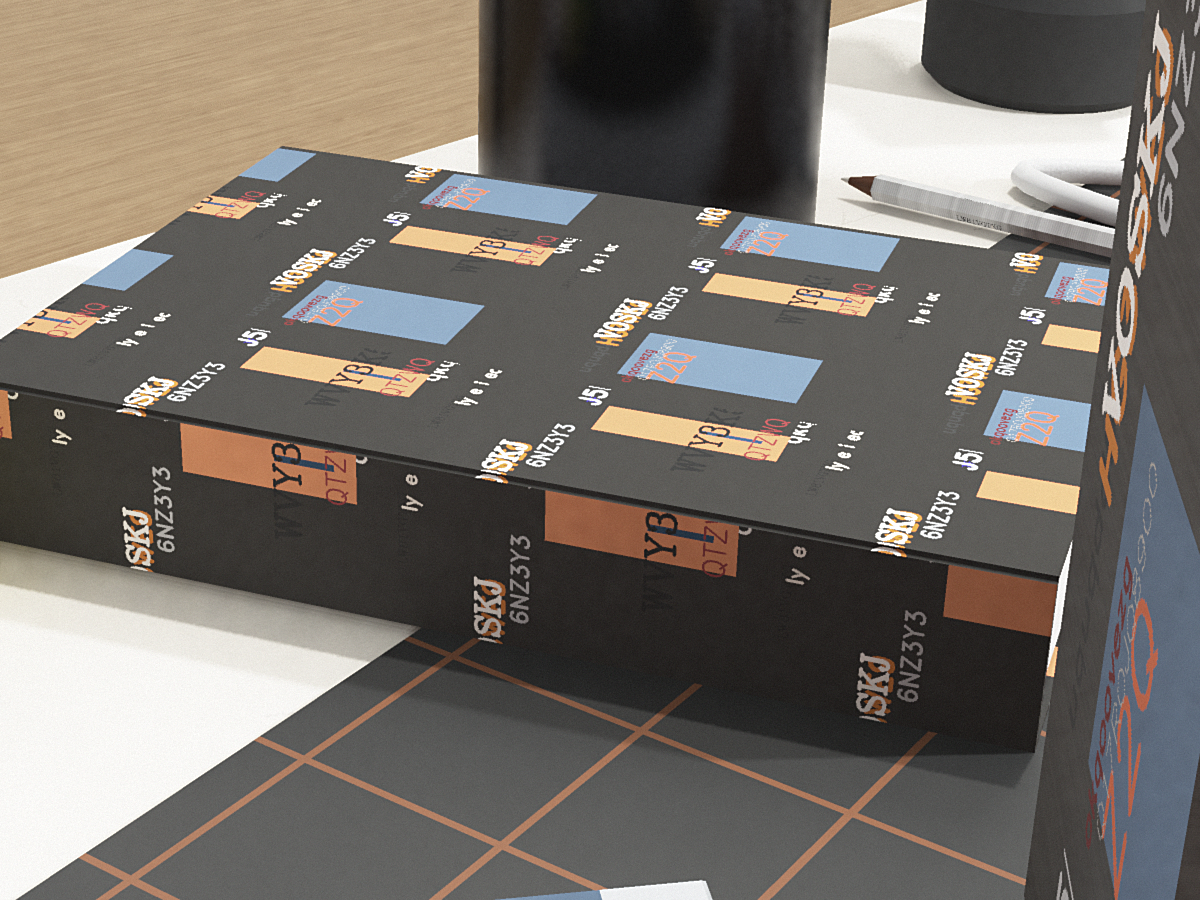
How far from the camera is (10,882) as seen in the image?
341 mm

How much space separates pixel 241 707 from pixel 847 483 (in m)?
0.108

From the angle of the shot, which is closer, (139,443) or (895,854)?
(895,854)

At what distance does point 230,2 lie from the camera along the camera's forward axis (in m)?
3.946

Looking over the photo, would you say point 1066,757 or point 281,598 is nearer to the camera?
point 1066,757

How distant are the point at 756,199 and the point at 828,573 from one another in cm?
19.5

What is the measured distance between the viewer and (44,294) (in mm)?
540

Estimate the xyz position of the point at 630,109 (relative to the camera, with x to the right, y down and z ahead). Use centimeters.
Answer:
(0.7, -7.9, 53.5)

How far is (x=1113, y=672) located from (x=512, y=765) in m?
0.122

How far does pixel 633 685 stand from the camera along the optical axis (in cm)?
39.2

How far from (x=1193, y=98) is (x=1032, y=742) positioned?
15.4cm

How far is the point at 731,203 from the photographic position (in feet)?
1.803

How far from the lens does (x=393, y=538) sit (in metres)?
0.401

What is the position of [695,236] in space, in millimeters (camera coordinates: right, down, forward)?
(20, -45, 491)

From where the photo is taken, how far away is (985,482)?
1.286ft

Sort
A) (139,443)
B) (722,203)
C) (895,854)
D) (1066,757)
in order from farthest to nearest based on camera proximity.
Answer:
(722,203) → (139,443) → (895,854) → (1066,757)

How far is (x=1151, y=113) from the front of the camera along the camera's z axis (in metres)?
0.274

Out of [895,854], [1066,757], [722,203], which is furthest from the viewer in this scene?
[722,203]

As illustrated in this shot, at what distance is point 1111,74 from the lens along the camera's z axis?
677 millimetres

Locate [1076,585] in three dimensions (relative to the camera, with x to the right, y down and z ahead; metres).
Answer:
(0.064, 0.018, 0.309)

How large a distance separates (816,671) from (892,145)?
0.983 feet

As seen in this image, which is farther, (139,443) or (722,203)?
(722,203)

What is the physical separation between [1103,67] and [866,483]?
32.4 centimetres
